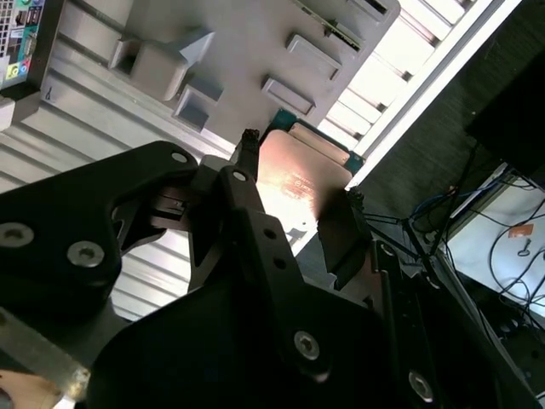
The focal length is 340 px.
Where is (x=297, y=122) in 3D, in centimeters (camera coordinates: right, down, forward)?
(1.1, -3.2, 13.6)

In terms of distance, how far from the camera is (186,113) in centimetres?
34.6

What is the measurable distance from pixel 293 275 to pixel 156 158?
54 millimetres

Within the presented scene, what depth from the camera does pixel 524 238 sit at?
4.424ft

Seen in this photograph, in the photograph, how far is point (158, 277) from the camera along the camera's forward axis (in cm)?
51.4

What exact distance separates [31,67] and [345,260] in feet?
1.223

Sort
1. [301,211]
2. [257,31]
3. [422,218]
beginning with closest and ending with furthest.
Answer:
1. [301,211]
2. [257,31]
3. [422,218]

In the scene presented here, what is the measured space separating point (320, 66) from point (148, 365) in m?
0.327

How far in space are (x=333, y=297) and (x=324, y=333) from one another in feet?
0.070

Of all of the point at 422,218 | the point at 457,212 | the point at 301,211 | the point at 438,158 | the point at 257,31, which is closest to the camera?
the point at 301,211

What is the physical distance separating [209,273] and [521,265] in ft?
5.722

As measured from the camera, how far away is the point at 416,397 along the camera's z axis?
6.3 cm

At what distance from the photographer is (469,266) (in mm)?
1438

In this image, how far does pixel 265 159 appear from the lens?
141 millimetres

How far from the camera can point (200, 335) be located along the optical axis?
0.208 ft

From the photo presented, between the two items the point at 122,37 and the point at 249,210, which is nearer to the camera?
the point at 249,210

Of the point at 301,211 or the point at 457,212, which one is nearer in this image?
the point at 301,211

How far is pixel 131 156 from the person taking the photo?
95 mm

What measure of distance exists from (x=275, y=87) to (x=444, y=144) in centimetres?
117.1

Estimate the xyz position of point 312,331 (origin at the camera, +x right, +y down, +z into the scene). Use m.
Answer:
(0.008, 0.025, 0.066)

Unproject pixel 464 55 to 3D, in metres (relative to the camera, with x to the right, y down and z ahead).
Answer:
(0.197, -0.150, 0.340)

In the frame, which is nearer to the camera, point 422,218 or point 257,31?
point 257,31

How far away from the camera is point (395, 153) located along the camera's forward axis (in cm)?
133.0
